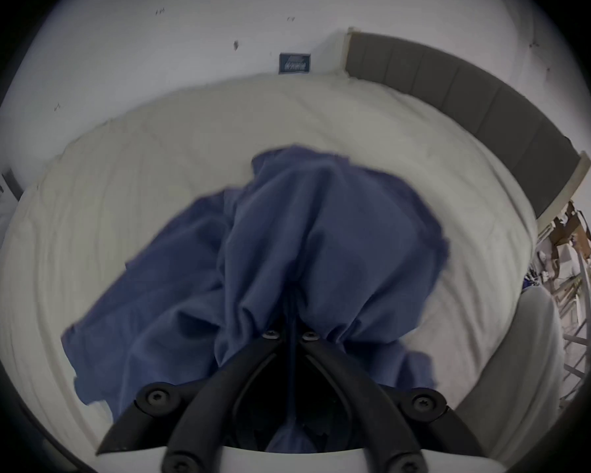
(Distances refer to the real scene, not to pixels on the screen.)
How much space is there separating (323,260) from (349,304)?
0.094ft

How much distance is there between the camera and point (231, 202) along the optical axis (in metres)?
0.165

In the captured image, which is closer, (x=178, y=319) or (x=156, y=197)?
(x=178, y=319)

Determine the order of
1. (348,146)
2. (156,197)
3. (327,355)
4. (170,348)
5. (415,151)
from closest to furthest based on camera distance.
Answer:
1. (327,355)
2. (170,348)
3. (156,197)
4. (348,146)
5. (415,151)

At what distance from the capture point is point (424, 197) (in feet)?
0.721

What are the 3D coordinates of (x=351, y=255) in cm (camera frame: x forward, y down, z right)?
(10.0, 1.0, 3.1)

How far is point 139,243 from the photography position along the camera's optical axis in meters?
0.149

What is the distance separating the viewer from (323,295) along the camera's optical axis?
0.320ft

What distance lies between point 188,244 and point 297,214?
10.0cm

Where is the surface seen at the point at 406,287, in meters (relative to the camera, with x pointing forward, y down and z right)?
(0.117, 0.036, 0.079)

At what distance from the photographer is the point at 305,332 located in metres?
0.088

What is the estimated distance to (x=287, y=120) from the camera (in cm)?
30.1

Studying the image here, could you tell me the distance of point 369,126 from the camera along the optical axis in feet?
1.035

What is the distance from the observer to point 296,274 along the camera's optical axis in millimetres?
103

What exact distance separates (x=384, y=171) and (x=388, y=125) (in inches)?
7.69

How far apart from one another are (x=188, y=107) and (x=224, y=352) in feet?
1.743

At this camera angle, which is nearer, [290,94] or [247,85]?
[290,94]

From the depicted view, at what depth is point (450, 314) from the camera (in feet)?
0.449

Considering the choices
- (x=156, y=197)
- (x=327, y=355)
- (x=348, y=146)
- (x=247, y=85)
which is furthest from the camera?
(x=247, y=85)

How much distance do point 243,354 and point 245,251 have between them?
5.3 centimetres

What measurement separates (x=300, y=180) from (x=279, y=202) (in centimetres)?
1.8

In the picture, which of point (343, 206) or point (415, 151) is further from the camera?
point (415, 151)

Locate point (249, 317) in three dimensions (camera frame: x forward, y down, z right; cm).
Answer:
(9.5, 4.4, -2.5)
